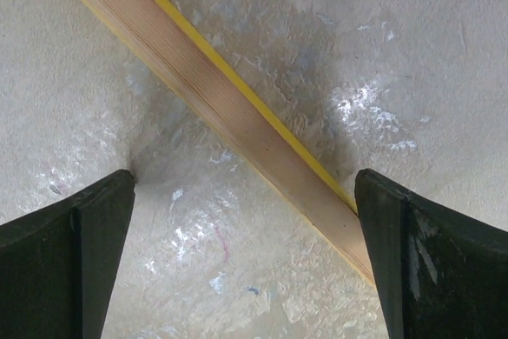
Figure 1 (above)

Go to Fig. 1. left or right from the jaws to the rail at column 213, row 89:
left
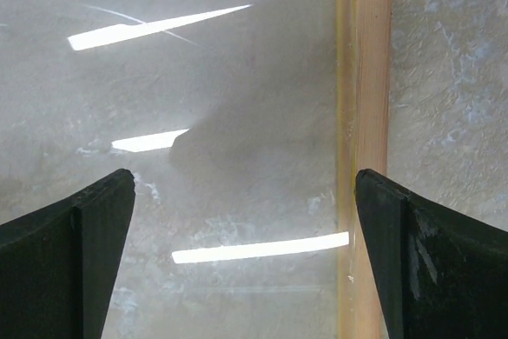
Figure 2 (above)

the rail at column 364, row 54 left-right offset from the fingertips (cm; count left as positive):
-6
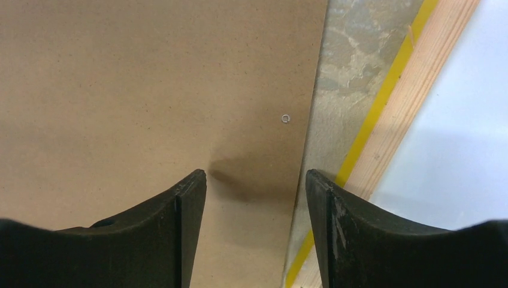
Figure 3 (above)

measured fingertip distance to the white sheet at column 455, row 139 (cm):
11
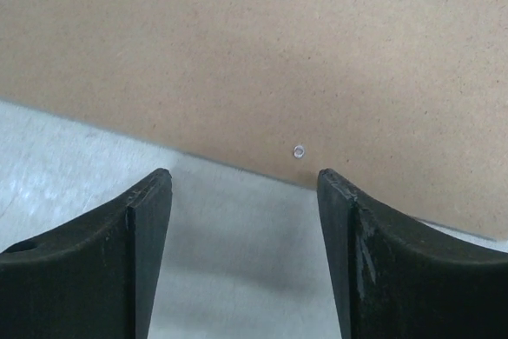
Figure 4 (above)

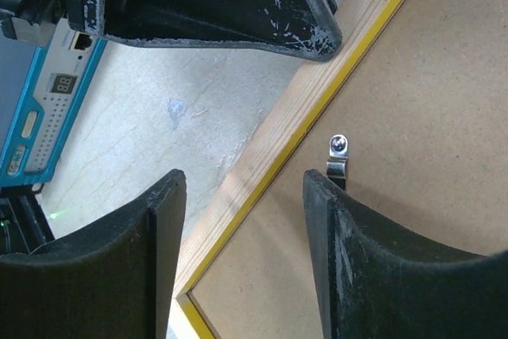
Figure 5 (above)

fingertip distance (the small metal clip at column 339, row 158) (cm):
4
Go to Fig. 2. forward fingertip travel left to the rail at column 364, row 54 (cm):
6
